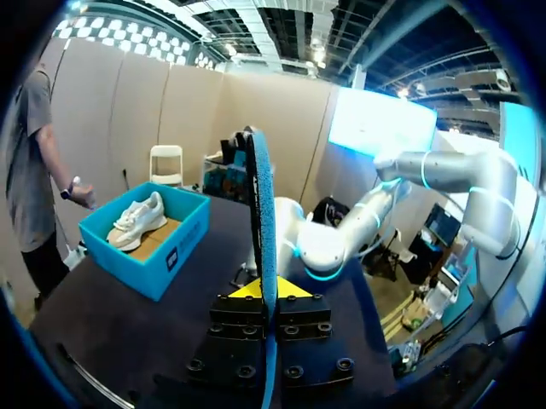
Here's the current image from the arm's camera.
- Report the depth value at point [351, 89]. (in m)
- 1.36 meters
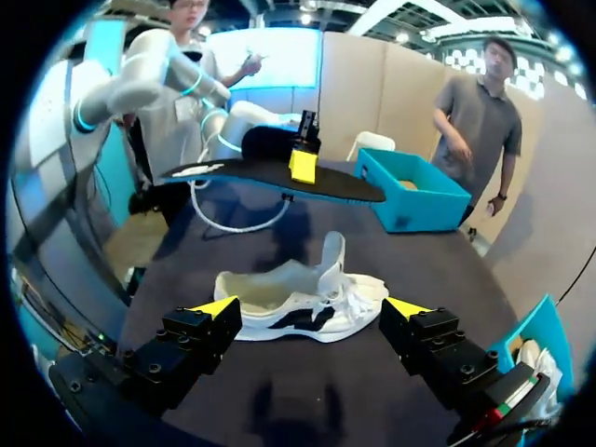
- Report the depth value at point [375, 74]. (in m)
- 1.44 meters
